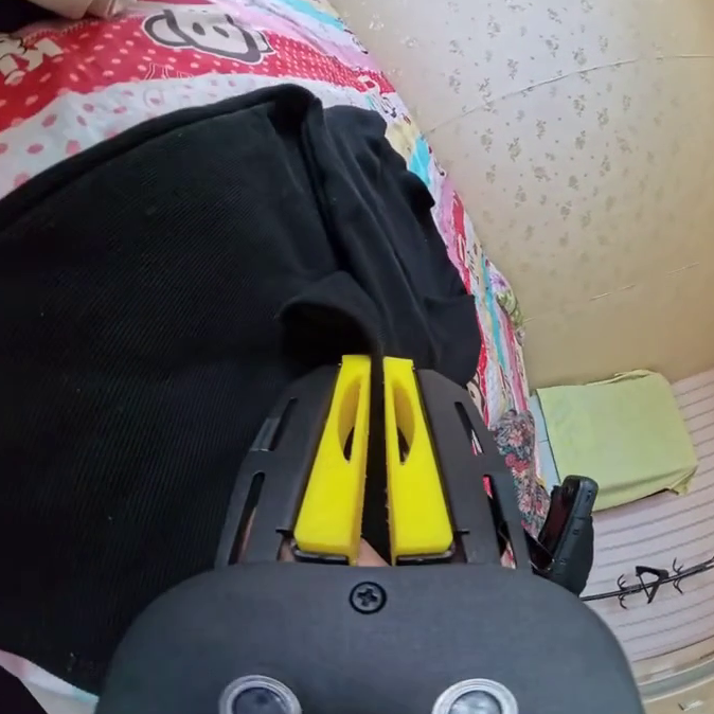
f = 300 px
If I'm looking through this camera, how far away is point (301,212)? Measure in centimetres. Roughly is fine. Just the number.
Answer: 21
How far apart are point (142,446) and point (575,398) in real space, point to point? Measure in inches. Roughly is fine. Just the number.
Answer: 98
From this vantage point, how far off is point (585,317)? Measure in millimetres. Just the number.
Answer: 1542
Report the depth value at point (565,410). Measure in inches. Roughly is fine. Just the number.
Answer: 74
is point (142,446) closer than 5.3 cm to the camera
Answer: No
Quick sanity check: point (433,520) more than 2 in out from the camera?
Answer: Yes
